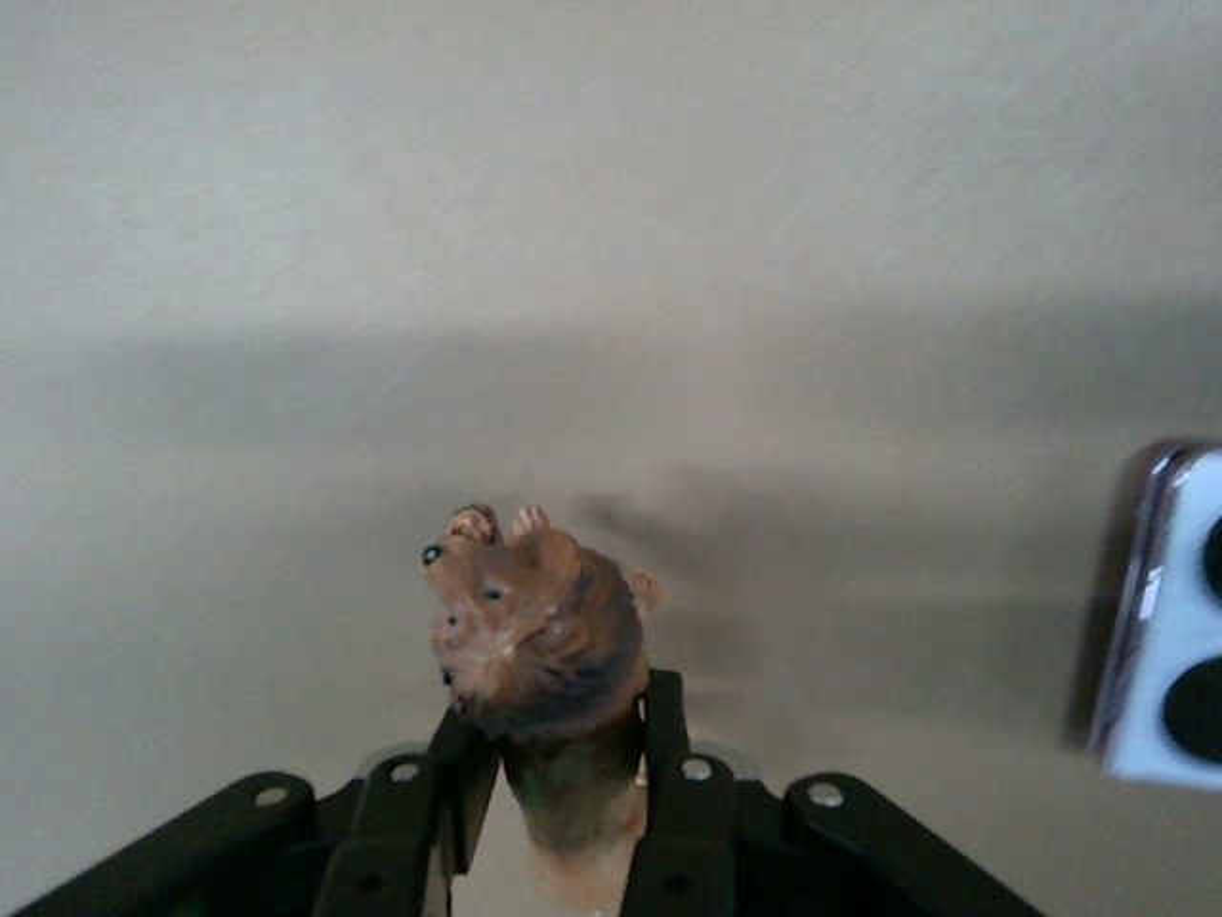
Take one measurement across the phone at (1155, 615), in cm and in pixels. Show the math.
True size: about 7.8 cm
Edges: (1155, 467), (1155, 782)
Size in the image = 782 - 467 = 315 px
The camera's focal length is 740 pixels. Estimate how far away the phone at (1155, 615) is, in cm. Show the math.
Depth = focal length * true size / size in the image = 740 * 7.8 / 315 = 18.3 cm
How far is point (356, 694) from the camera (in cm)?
22.6
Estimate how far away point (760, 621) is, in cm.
20.3
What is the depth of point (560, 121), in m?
0.179
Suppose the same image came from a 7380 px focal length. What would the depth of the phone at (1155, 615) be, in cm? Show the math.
Depth = focal length * true size / size in the image = 7380 * 7.8 / 315 = 182.7 cm
